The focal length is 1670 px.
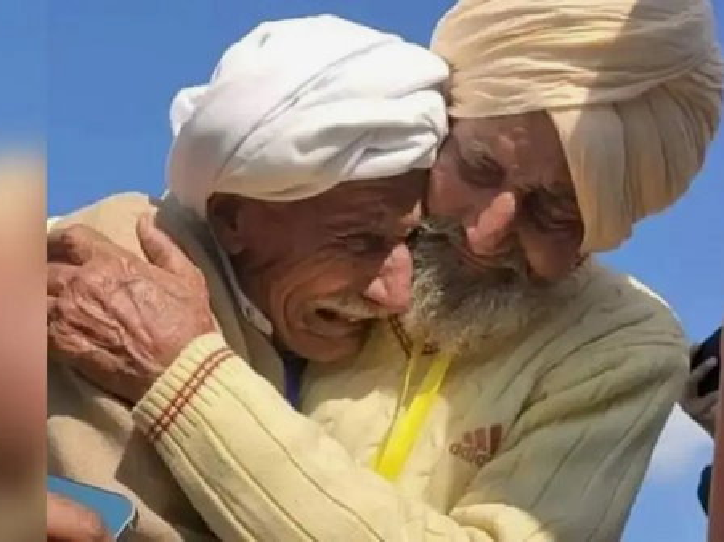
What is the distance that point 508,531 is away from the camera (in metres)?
1.10

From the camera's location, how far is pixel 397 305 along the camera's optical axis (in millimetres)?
1169

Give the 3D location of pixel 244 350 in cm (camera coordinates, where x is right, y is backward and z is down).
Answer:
(-8, -117, 6)

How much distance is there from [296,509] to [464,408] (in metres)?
0.14

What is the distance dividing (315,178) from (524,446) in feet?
0.76

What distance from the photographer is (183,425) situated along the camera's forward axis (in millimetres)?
1126

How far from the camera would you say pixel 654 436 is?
3.80ft

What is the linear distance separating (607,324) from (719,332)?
0.08 meters

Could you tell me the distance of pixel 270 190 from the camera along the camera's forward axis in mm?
1137

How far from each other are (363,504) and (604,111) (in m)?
0.31

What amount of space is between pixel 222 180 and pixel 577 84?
0.82ft

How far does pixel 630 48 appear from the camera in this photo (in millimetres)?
1123

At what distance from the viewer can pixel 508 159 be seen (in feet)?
3.75

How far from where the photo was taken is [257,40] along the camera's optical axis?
3.82 feet

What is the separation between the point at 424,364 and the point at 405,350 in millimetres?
17

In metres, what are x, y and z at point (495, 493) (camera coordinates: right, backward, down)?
(0.09, -1.13, 0.15)

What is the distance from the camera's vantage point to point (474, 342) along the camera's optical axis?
1.17 meters

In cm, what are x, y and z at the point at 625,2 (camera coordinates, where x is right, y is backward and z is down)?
(18, -113, -18)
